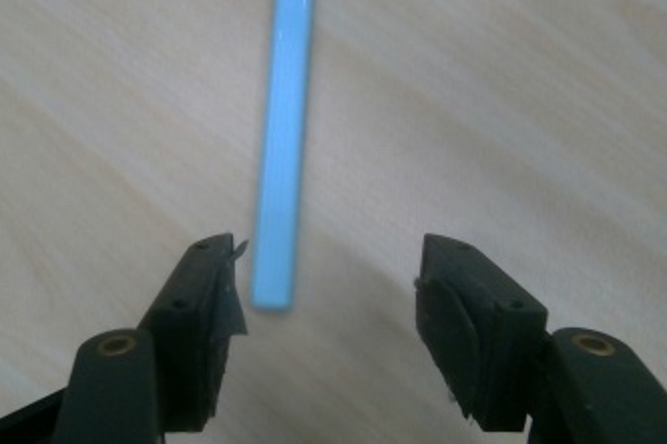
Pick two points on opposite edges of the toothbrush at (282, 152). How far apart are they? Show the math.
Actual span ~ 1.2 cm
Endpoints: (262, 151), (302, 154)
Apparent span = sqrt((302 - 262)**2 + (154 - 151)**2) = 40 px
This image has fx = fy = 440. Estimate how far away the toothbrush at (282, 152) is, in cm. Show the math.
Distance from the camera = focal length * actual span / apparent span = 440 * 1.2 / 40 = 13.2 cm
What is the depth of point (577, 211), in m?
0.130
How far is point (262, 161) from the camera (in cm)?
13.5
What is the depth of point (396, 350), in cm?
12.7
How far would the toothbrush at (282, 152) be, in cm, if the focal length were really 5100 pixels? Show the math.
Distance from the camera = focal length * actual span / apparent span = 5100 * 1.2 / 40 = 153.0 cm
